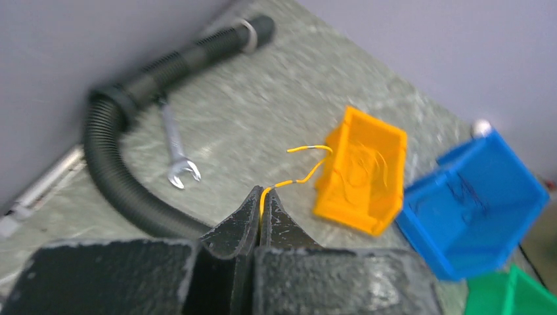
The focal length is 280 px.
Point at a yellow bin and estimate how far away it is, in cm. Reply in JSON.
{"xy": [360, 183], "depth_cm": 51.3}
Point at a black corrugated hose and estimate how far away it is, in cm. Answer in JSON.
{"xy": [119, 101], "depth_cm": 38.4}
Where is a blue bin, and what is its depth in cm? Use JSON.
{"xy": [472, 207], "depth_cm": 57.1}
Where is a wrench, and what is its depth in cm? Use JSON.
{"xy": [180, 164], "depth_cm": 42.8}
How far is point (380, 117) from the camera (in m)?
0.59
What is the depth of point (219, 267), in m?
0.04
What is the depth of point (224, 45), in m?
0.49
